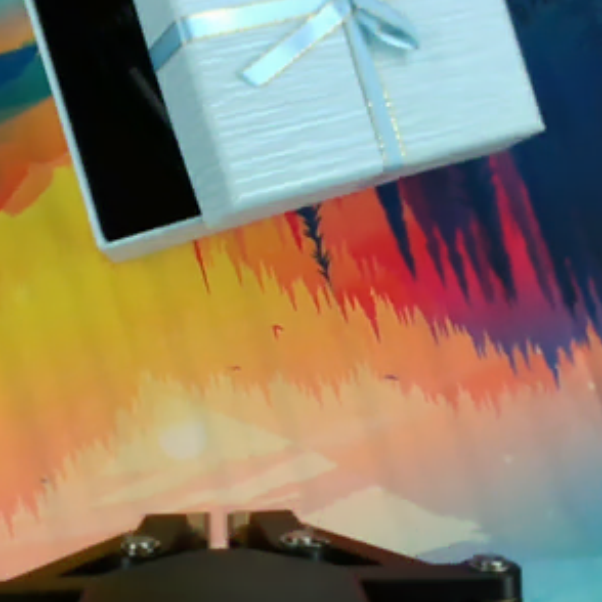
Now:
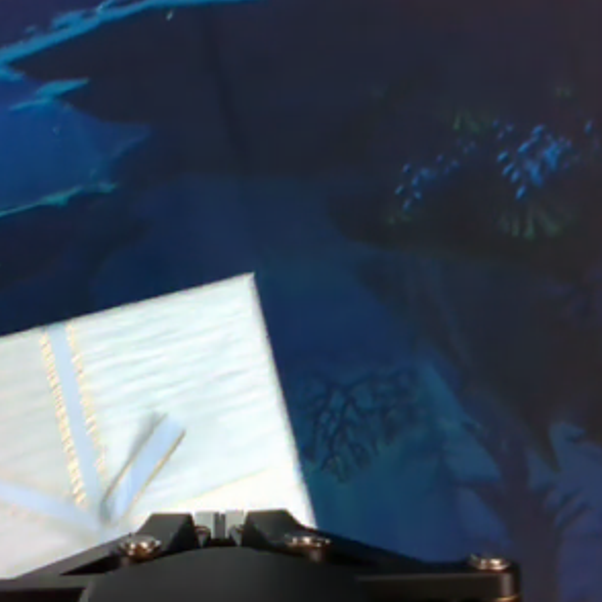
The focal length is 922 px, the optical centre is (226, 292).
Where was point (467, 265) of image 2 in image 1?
out of view
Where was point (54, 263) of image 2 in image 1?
out of view
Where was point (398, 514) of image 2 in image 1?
[556, 63]
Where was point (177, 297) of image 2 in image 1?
out of view
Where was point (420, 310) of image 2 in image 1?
out of view
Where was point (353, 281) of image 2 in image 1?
out of view
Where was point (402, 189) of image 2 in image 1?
out of view
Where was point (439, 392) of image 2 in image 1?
out of view
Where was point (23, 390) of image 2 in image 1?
out of view
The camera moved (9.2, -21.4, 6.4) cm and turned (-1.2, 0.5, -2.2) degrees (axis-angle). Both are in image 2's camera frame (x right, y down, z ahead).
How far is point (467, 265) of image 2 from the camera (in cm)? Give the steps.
Match in image 1: out of view, so can't triangulate
Depth ~ 40.3 cm
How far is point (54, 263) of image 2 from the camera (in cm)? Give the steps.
Match in image 1: out of view, so can't triangulate
Depth ~ 39.5 cm
